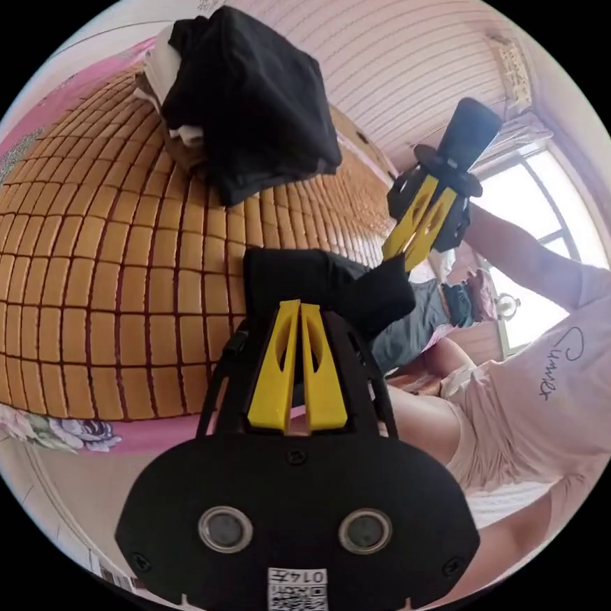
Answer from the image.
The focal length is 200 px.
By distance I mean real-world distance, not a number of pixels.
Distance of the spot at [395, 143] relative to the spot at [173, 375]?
Roughly 101 inches.
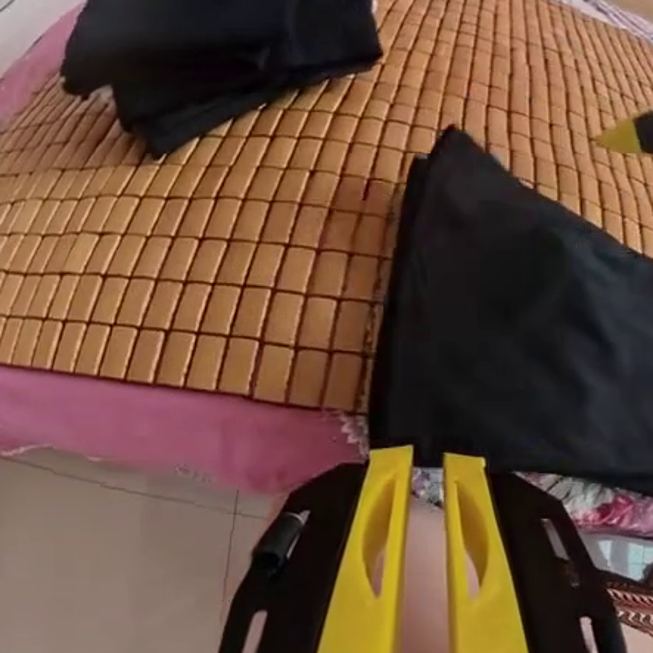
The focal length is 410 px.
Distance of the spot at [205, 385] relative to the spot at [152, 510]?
Roughly 25 inches.
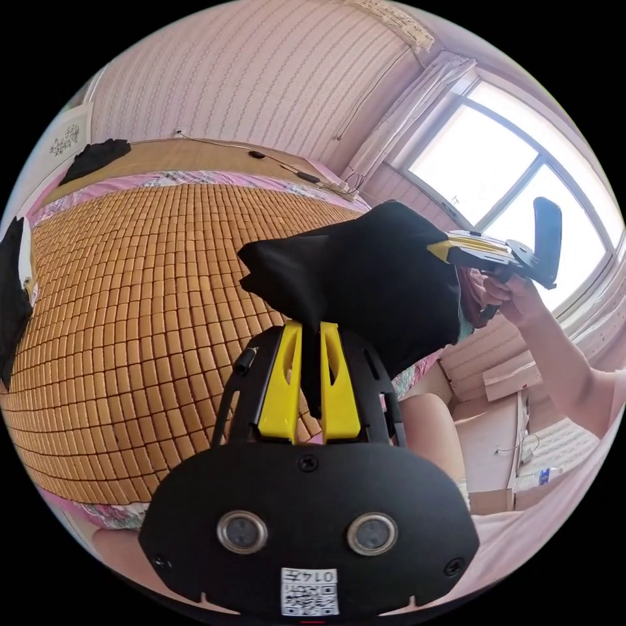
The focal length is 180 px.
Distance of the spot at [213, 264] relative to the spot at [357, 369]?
Roughly 15 inches.
